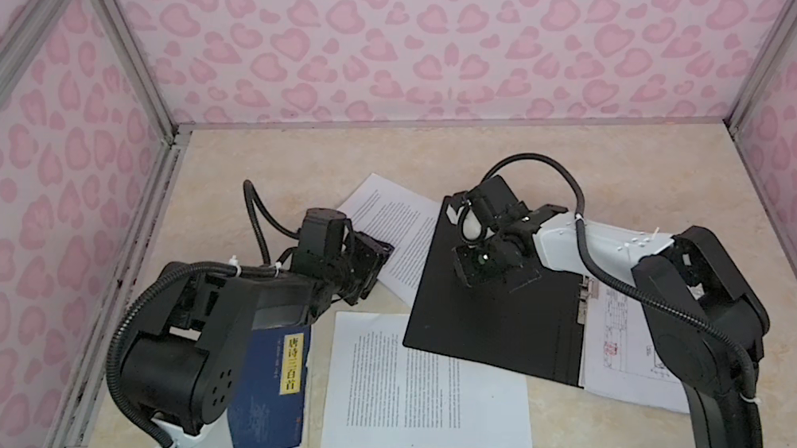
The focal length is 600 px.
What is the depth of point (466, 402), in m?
0.870
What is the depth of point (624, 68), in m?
1.169
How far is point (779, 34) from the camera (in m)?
1.078
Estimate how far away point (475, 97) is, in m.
1.222
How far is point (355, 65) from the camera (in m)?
1.160
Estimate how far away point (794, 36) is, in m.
1.064
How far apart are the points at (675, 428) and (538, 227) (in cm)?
38.3
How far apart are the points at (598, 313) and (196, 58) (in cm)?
86.7
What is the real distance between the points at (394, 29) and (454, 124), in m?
0.253
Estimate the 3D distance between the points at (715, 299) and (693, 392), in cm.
9.6
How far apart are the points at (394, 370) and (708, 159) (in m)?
0.745
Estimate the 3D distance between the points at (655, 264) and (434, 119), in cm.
75.6
